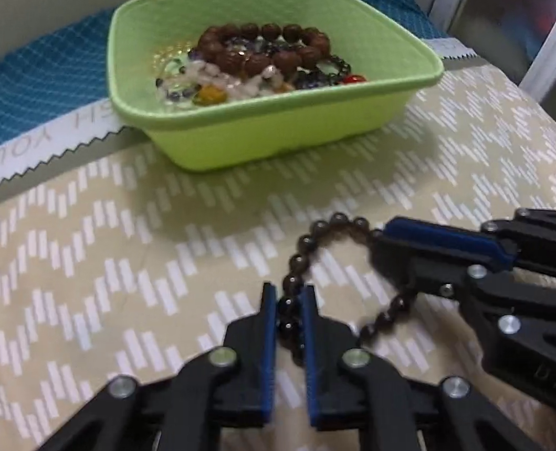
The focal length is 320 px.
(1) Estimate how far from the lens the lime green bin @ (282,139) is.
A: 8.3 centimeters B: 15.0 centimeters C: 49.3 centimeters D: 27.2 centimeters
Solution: B
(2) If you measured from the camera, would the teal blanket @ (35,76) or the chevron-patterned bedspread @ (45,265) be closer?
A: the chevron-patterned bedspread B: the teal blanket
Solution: A
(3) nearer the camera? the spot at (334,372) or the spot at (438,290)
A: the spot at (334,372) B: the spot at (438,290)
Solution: A
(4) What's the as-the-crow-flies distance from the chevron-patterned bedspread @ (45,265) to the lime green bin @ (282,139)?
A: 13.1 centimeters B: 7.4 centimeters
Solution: A
